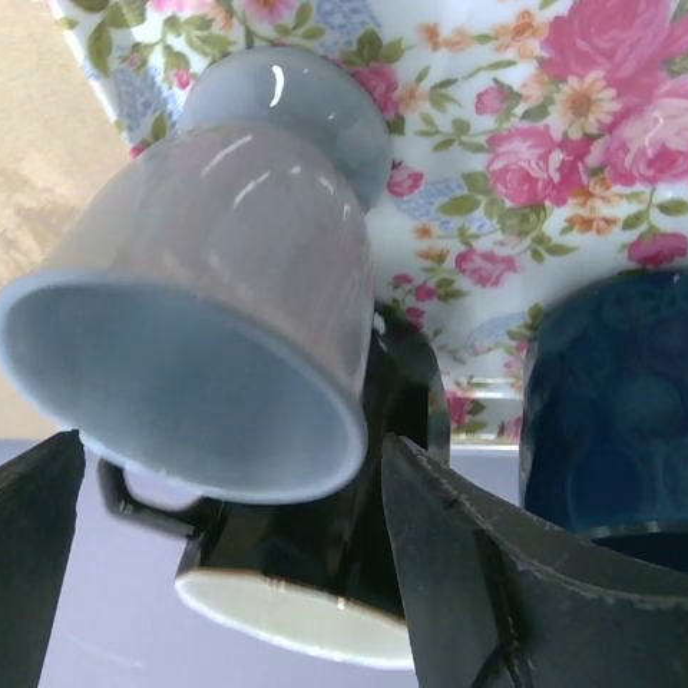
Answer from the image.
Q: If the camera pans steadily, which direction, right or left, keeps the pale blue mug at (x=222, y=287) in view the longest?
1. left
2. right
A: 1.
Q: With a gradient filter shading the lower part of the frame, which of the dark blue mug at (x=681, y=402) or the black mug at (x=323, y=559) receives heavier shading?
1. the dark blue mug
2. the black mug
A: 2.
Q: Is the floral tray at (x=652, y=86) closer to the image's left edge than to its right edge?
1. yes
2. no
A: 2.
